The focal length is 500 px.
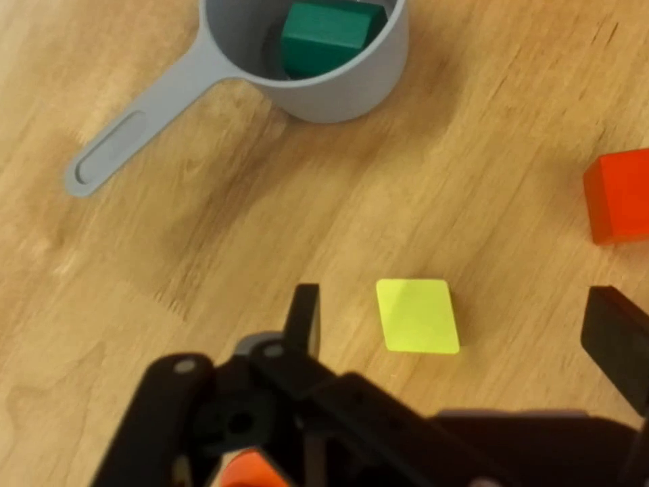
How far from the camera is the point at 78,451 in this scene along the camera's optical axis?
26.1cm

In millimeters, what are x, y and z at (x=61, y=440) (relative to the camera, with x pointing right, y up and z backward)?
(-134, -101, -265)

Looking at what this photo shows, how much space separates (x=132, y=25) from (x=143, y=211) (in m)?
0.109

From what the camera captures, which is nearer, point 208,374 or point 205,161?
point 208,374

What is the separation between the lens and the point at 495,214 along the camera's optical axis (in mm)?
221

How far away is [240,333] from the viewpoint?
0.246 m

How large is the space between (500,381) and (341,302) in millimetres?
79

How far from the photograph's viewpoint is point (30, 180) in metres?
0.293

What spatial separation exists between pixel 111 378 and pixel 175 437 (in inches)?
7.68

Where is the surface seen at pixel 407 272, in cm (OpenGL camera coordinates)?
(3.9, -1.4, -22.8)

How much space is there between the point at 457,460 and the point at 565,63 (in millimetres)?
209

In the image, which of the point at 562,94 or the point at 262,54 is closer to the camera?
the point at 562,94

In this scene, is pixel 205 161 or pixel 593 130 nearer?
pixel 593 130

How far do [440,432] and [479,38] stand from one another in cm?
20.9

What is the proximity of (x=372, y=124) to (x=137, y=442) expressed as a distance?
0.619 feet

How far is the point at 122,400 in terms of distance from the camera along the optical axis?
0.258 m

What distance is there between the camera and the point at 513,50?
0.229m

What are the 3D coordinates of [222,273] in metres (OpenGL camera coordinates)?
(-0.051, -0.015, -0.253)

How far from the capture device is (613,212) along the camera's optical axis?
0.181m

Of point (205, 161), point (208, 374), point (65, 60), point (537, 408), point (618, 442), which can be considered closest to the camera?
point (618, 442)

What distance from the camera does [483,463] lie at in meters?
0.072

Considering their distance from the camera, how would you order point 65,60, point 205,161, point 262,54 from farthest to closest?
1. point 65,60
2. point 205,161
3. point 262,54

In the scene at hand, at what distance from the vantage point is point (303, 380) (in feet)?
0.338
